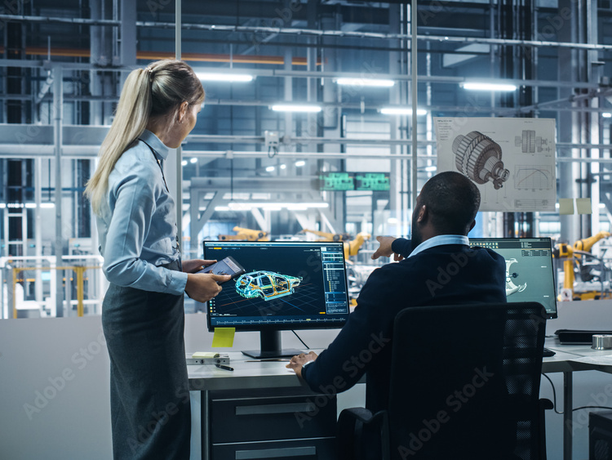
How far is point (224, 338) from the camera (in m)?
2.287
